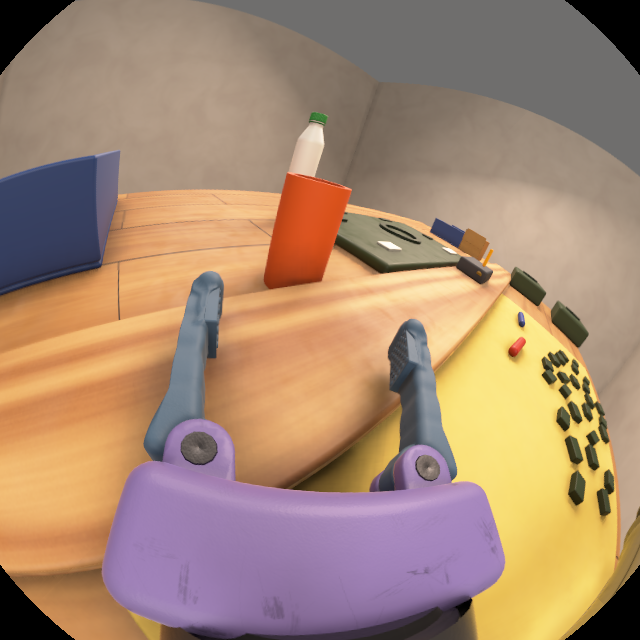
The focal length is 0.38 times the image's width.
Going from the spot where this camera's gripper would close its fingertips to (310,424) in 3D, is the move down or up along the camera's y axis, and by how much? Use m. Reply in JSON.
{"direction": "down", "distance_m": 0.052}

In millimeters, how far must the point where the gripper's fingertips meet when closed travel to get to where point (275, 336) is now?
30

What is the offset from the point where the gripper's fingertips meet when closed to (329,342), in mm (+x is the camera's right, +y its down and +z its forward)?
(10, 17, 24)

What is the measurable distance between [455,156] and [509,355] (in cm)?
283.6

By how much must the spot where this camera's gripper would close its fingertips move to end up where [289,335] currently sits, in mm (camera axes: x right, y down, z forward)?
(-15, 12, 18)

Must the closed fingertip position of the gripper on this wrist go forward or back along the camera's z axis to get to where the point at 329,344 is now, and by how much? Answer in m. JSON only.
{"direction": "forward", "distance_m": 0.022}

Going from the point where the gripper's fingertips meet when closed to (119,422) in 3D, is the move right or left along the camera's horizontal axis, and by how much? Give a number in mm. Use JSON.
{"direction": "left", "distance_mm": 83}

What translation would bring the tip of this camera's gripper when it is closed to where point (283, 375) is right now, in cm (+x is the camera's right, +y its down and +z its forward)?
(-1.6, 3.2, -0.9)

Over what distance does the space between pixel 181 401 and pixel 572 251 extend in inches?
112.21

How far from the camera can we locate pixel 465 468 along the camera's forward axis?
11.9 cm

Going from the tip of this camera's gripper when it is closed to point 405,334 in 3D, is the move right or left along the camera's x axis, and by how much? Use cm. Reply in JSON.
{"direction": "right", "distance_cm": 5.1}

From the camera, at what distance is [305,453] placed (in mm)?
94

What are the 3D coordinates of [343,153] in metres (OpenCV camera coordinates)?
(0.331, -2.344, 2.854)

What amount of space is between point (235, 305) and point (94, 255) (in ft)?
0.59

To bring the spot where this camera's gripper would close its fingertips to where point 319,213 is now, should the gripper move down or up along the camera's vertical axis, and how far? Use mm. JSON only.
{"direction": "up", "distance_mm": 84}

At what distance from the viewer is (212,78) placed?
1.31 metres

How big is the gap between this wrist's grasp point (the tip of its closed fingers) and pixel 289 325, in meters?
0.03

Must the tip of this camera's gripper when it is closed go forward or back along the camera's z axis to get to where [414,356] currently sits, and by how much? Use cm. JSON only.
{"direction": "back", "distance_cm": 2.6}

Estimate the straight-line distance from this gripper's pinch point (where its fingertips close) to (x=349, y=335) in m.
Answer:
0.05

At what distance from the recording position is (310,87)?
1904 millimetres
